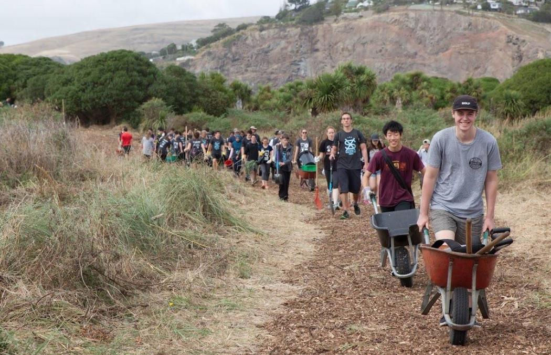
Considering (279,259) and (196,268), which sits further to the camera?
(279,259)

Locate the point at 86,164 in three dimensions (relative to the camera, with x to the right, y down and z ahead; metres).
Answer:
(-3.39, -0.24, 12.53)

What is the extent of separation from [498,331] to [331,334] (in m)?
1.39

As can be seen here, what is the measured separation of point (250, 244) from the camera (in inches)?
393

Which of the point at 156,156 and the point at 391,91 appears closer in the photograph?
the point at 156,156

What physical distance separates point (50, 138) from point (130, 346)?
823 centimetres

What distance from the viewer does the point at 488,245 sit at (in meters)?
4.96

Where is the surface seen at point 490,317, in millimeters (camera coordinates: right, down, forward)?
(1918, 1253, 6230)

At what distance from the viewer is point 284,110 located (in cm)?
4541

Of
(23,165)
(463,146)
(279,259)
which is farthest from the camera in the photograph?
(23,165)

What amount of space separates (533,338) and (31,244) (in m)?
4.55

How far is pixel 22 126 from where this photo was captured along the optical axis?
12.9m

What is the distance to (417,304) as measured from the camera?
6.89 meters

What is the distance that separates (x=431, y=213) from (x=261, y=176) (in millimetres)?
14649

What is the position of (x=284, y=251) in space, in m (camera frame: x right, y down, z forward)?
(0.13, 1.07, 10.08)

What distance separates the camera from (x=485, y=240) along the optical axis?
18.2 feet

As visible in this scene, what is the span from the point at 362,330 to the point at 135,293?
222 cm

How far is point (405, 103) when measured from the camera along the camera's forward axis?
1622 inches

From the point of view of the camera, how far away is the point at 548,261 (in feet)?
29.0

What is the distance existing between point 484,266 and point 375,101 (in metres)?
36.2

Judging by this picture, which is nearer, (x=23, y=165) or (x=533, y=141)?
(x=23, y=165)

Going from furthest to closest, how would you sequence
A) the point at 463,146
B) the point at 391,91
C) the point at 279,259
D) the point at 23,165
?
1. the point at 391,91
2. the point at 23,165
3. the point at 279,259
4. the point at 463,146

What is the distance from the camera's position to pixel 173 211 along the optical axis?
32.6 feet
